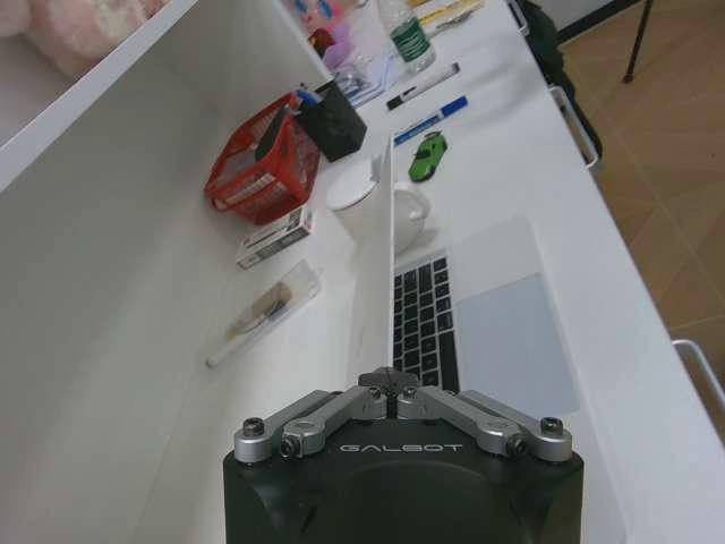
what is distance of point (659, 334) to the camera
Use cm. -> 32.2
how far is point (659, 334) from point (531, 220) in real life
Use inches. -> 6.9
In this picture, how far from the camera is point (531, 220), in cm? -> 46.0
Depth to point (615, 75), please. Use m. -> 1.742
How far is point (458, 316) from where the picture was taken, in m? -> 0.425
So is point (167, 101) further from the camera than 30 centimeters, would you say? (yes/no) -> Yes.
